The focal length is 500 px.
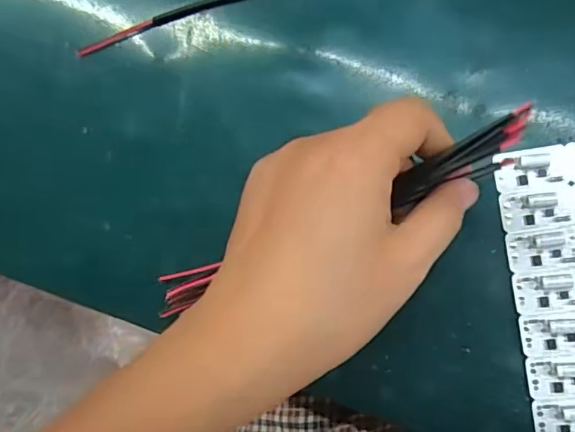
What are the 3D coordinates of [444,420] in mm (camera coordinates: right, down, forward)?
(77, 99, 235)

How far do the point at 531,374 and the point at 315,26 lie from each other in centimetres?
20.7

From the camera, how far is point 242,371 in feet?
0.566

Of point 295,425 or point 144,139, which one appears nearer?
point 144,139

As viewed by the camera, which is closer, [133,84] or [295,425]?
[133,84]

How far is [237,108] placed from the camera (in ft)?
0.925

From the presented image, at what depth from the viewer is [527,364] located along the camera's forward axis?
0.225 meters

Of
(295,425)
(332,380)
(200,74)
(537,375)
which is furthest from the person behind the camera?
(295,425)

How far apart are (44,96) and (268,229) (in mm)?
189

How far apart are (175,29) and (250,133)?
71 mm

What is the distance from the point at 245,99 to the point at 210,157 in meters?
0.037

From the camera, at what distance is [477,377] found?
23.2 cm

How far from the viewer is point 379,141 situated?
17.7 centimetres

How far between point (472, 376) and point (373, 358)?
0.159ft

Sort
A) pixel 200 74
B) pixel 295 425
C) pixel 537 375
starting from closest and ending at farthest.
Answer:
1. pixel 537 375
2. pixel 200 74
3. pixel 295 425

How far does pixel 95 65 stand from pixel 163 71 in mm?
42

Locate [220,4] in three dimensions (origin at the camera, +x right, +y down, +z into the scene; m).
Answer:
(-0.036, -0.117, 0.284)

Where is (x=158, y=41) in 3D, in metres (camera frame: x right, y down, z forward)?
(-0.070, -0.097, 0.291)

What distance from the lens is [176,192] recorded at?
0.946 feet

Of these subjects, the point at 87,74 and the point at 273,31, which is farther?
the point at 87,74

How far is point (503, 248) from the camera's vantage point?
23.4 cm

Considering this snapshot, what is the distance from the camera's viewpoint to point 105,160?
0.299 metres

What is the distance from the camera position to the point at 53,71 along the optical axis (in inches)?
12.09
